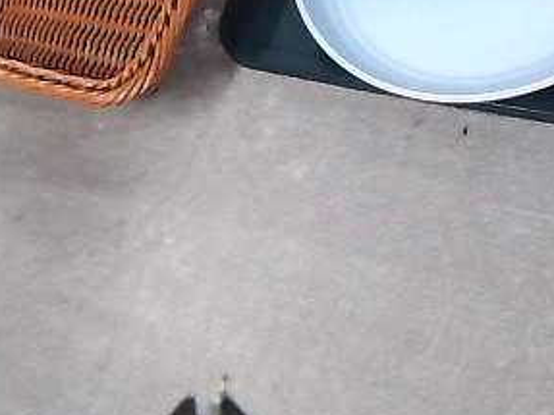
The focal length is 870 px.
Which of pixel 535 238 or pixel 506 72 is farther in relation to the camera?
pixel 506 72

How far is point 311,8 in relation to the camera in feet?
1.583

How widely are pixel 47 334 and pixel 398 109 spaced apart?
23.1 centimetres

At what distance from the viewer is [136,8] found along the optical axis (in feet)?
1.739

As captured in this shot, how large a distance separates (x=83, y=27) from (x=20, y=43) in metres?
0.046

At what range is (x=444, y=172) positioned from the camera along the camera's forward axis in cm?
45.3

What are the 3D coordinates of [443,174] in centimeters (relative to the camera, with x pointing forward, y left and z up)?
(45.3, -8.4, 1.6)

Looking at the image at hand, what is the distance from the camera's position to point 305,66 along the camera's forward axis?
0.494 metres

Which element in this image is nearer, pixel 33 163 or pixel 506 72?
pixel 506 72

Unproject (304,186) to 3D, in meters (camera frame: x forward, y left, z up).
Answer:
(0.472, -0.014, 0.011)

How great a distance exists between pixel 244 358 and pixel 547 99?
19.9 cm

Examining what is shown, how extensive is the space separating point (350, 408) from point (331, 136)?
148mm

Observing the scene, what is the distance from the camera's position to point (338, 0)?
494 millimetres

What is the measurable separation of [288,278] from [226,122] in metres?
0.103

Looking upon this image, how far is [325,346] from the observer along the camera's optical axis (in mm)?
436

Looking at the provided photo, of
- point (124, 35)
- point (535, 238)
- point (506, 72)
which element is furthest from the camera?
point (124, 35)

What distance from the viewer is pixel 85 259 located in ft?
1.617

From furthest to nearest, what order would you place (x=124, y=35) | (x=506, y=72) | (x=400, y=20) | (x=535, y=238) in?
(x=124, y=35)
(x=400, y=20)
(x=506, y=72)
(x=535, y=238)

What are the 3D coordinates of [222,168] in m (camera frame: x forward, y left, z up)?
(0.489, 0.030, 0.022)

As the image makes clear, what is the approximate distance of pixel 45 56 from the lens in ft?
1.770

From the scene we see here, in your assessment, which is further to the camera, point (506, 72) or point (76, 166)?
point (76, 166)

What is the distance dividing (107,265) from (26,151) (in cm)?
10.0

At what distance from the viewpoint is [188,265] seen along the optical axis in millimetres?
474
